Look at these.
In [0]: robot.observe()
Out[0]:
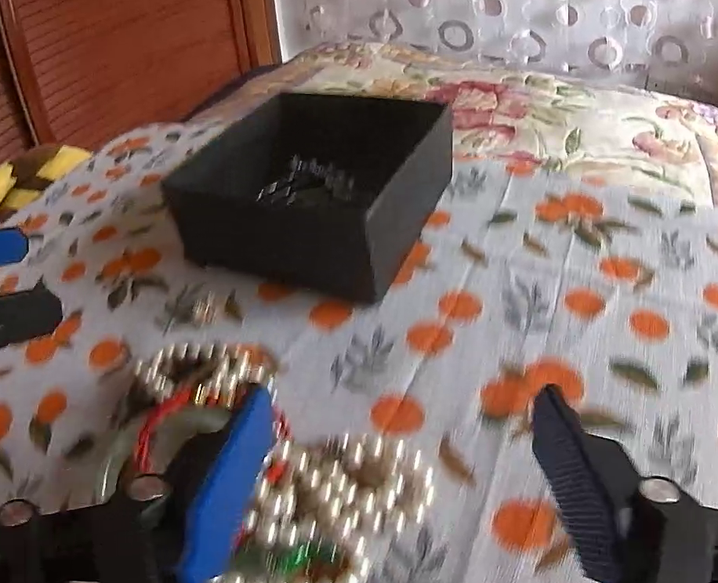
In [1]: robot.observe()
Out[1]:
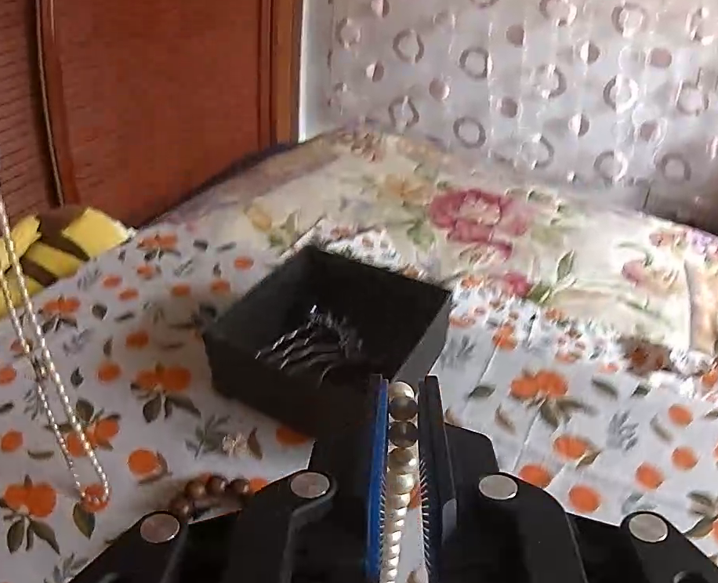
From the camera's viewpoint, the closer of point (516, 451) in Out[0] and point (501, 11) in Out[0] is point (516, 451) in Out[0].
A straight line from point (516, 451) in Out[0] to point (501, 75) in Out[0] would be 1253 mm long.
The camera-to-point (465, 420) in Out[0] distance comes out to 185 mm.
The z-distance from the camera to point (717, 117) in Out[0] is 962 mm.
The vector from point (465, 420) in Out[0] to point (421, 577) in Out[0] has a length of 67 mm.
